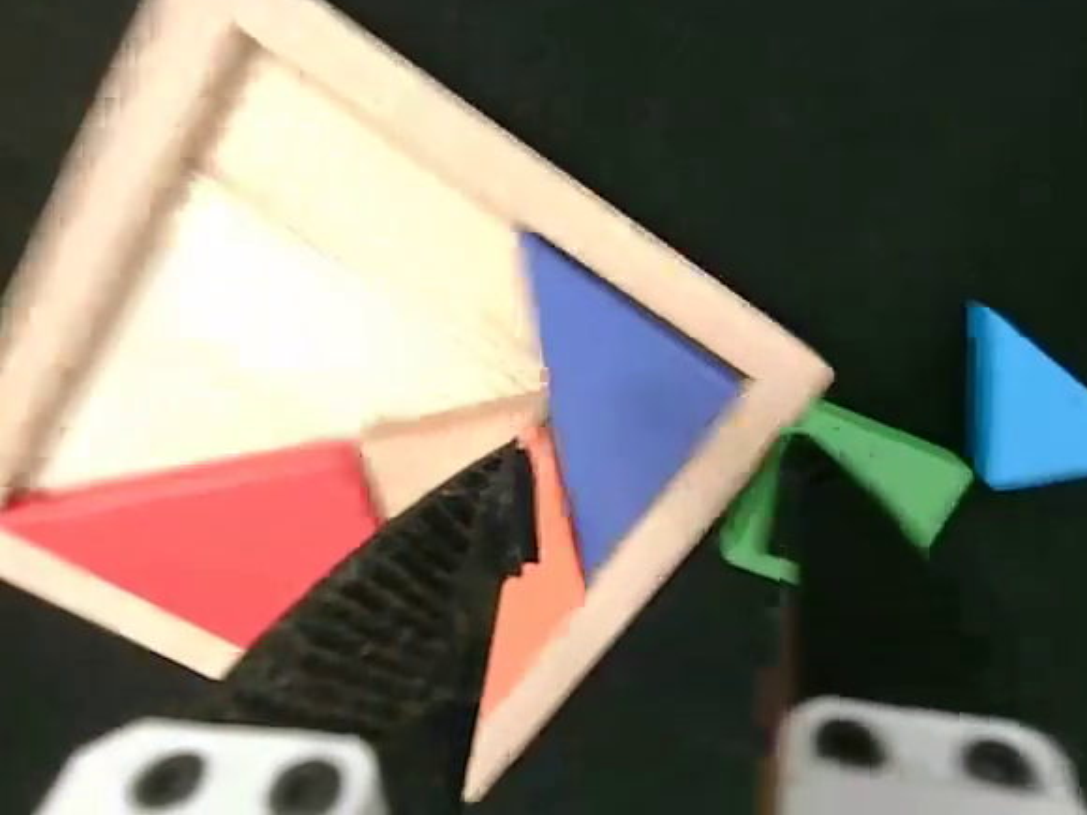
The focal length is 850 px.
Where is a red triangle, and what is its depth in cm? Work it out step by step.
Pixel: (208, 538)
Endpoints: (178, 467), (209, 632)
Size in pixels = sqrt((209 - 178)^2 + (632 - 467)^2) = 168 px
Real size: about 3.4 cm
Depth = focal length * real size / size in pixels = 850 * 3.4 / 168 = 17.2 cm
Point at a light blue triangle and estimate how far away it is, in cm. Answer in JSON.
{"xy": [1041, 413], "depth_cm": 15.9}
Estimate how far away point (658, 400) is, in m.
0.154
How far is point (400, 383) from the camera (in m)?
0.159
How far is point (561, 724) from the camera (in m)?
0.190
